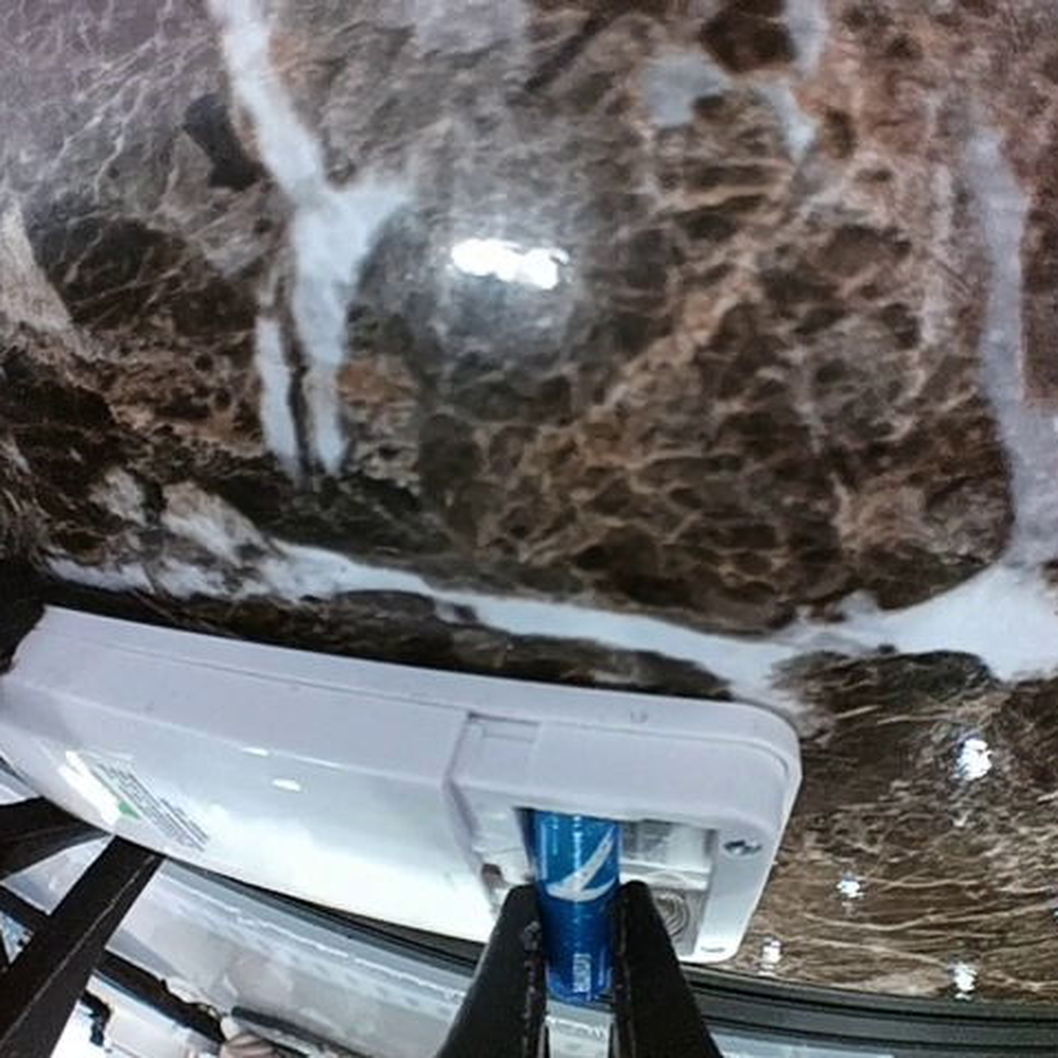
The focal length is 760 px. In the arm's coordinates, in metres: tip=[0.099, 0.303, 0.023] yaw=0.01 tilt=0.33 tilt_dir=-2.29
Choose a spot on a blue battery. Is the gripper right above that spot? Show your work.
Blue battery: pixel (574, 847)
Going straight down, the gripper lands at: (577, 913)
Error right in the image ≈ 0.000 m
Error up in the image ≈ 0.024 m
Image right, in the arm's axes = (cos(yaw), sin(yaw)) = (cos(0.01), sin(0.01)) = (1.000, 0.010)
Image up, in the arm's axes = (-sin(yaw), cos(yaw)) = (-0.010, 1.000)
Move = error right * image right + error up * image up = 0.000 * (1.000, 0.010) + 0.024 * (-0.010, 1.000) = (0.000, 0.024) m
New position = tip + move = (0.099, 0.303) + (0.000, 0.024) = (0.099, 0.327) m
Distance to move = sqrt(0.000^2 + 0.024^2) = 0.024 m
Lined up (within 0.02 m)? 0.024 >= 0.02, so no
